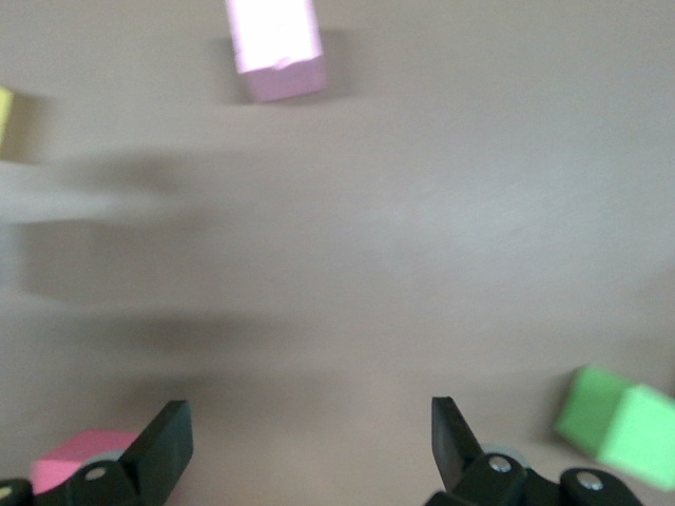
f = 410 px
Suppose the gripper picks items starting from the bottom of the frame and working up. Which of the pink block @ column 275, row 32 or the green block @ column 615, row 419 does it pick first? the green block
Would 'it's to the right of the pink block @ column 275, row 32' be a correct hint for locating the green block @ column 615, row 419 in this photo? yes
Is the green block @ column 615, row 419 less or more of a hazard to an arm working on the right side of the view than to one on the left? more
